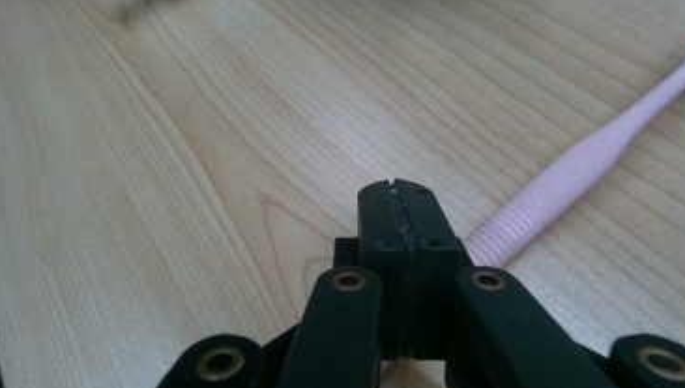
I want to know how far pixel [655, 265] is from pixel [236, 194].
[1] 0.133 m
[2] 0.203 m

1

From the camera, how far is pixel [468, 156]?
[1] 0.137 m
[2] 0.196 m

1

Pixel [281, 225]: less than 0.3 m from camera?
[1] No
[2] Yes

2

What depth would a depth sensor at the camera report for pixel [236, 194]?
[1] 0.149 m
[2] 0.327 m

1

